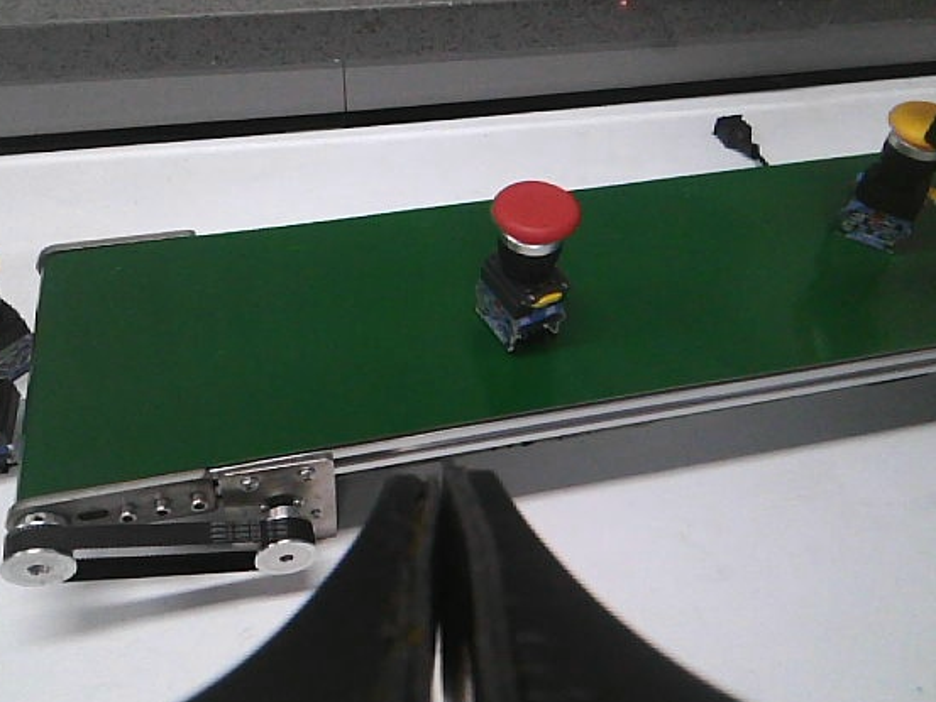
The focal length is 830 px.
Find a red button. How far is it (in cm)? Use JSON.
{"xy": [539, 213], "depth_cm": 35.1}
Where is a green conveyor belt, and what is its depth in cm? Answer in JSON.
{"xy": [241, 345], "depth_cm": 39.8}
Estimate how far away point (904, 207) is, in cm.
43.2
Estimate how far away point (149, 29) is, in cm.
54.5
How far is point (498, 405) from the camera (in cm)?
37.8
